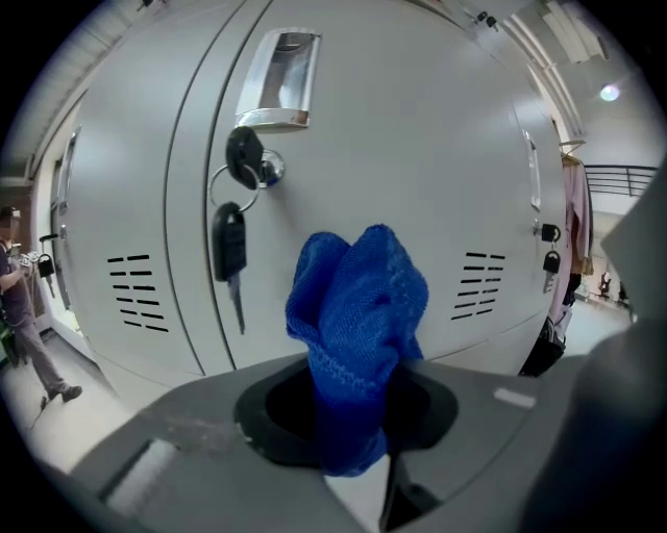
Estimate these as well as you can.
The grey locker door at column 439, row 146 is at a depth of 18.1 centimeters.
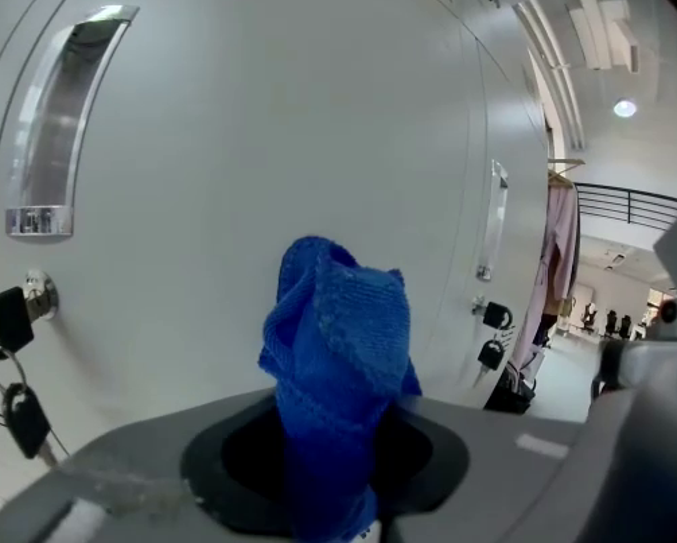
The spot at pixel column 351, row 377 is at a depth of 7.0 centimeters.
